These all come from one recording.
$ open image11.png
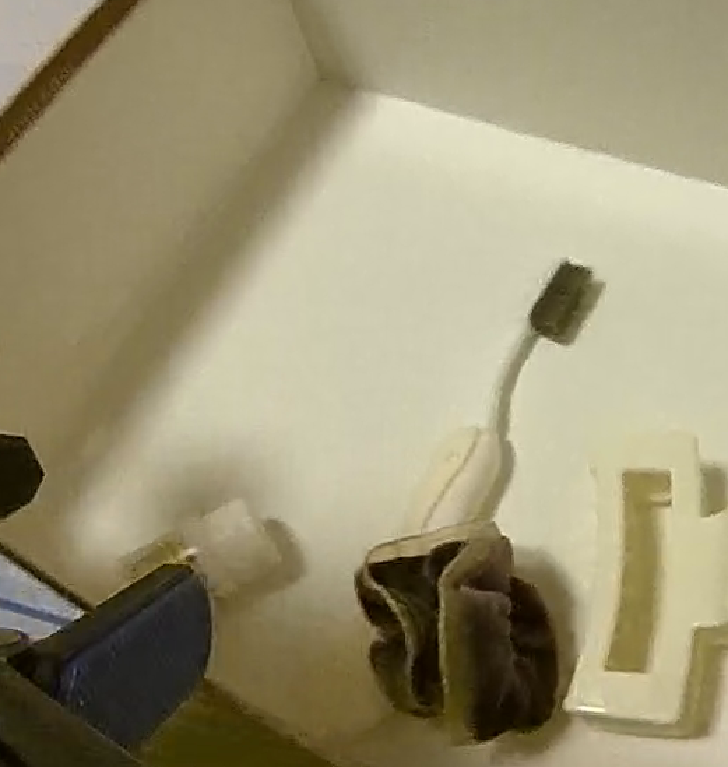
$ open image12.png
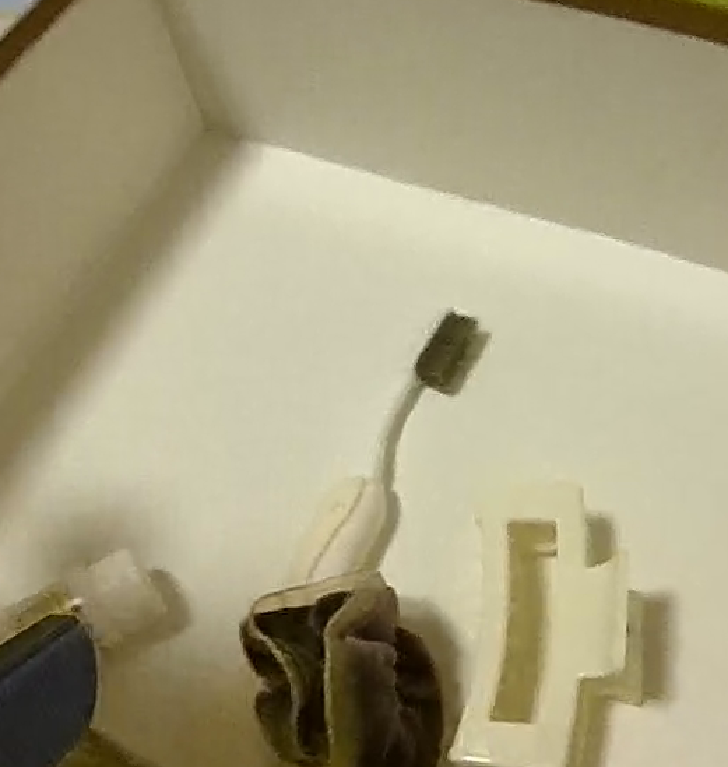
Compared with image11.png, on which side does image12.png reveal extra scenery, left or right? right
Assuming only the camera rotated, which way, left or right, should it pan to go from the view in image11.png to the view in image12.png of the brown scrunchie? right
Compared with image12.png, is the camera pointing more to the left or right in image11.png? left
